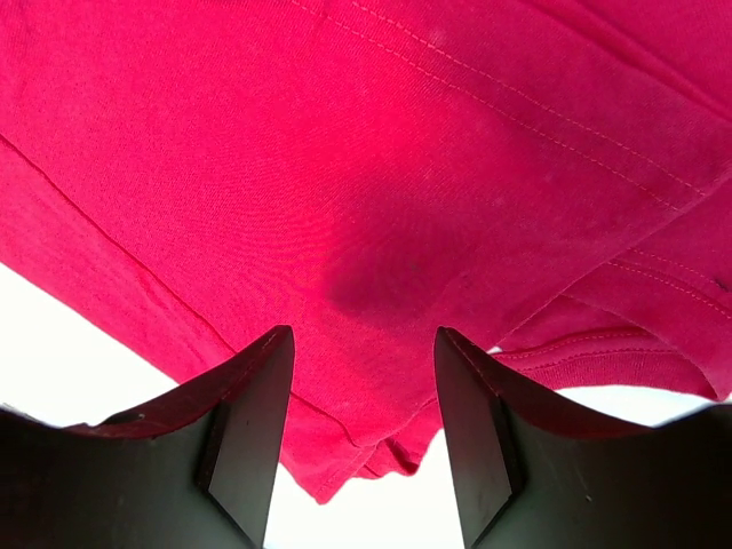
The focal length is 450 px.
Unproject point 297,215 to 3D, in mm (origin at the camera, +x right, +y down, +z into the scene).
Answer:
(-21, -19, 152)

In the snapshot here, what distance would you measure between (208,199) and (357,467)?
5.69 inches

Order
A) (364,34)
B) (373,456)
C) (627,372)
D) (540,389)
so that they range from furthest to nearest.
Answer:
(373,456) → (627,372) → (364,34) → (540,389)

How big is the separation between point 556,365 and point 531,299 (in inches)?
1.39

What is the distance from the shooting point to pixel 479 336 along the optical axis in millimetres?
168

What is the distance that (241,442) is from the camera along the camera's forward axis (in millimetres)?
90

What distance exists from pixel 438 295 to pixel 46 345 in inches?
8.29

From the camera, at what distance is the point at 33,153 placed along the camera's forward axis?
156mm

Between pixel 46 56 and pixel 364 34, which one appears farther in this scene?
pixel 46 56

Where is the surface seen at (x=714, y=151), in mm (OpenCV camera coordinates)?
(90, -31, 114)

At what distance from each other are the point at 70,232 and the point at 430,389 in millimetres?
158

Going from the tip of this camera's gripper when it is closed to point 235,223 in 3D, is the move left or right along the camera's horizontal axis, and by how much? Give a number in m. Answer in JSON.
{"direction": "left", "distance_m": 0.045}

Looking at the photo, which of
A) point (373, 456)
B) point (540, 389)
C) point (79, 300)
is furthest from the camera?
point (373, 456)

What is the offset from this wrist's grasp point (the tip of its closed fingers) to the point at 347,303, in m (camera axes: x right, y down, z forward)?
(-0.006, -0.009, 0.022)

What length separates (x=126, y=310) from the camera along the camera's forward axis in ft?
0.652

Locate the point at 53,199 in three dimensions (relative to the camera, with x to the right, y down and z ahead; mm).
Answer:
(-115, -27, 166)

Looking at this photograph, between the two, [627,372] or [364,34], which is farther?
[627,372]

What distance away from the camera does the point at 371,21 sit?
0.111 meters

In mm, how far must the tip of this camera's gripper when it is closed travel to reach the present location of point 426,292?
29

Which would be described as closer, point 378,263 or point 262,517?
point 262,517

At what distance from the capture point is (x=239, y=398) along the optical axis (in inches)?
3.51

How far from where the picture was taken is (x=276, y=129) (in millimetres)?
134

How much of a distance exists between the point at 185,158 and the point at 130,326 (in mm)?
98

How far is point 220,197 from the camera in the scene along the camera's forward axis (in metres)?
0.153

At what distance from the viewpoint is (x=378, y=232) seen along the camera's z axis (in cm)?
14.9

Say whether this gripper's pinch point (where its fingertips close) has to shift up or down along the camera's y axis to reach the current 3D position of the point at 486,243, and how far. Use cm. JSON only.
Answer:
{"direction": "up", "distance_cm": 3.0}

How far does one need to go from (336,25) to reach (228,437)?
3.91 inches
